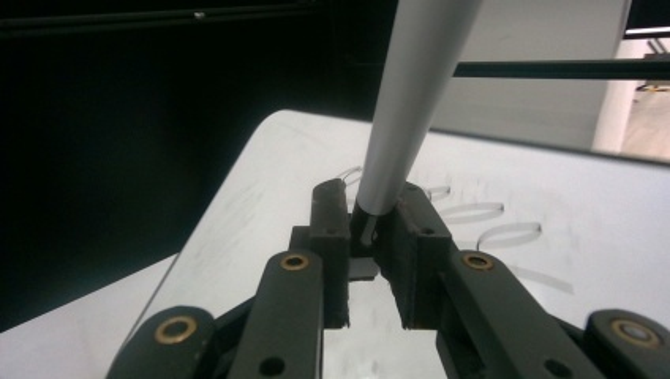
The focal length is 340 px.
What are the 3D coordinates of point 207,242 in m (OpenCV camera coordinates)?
(-0.113, 0.047, 0.307)

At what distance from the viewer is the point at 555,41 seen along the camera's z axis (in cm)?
123.6

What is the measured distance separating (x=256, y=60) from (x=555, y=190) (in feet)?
3.710

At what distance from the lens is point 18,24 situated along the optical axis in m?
0.763

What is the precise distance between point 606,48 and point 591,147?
371mm

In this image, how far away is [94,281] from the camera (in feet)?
3.196

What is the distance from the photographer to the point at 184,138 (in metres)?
1.041

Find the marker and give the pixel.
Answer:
(403, 101)

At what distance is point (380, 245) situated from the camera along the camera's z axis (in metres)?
0.096

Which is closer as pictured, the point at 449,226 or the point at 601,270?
the point at 601,270

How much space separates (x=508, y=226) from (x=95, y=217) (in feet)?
3.517

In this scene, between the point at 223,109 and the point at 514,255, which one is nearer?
the point at 514,255

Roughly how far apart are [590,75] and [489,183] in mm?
759

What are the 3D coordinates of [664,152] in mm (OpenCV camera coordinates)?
(2012, -231, 2073)

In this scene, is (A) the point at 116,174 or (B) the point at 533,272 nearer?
(B) the point at 533,272

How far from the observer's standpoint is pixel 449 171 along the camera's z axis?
0.650 ft

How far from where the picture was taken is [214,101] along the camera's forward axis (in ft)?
3.529

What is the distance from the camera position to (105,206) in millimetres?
947
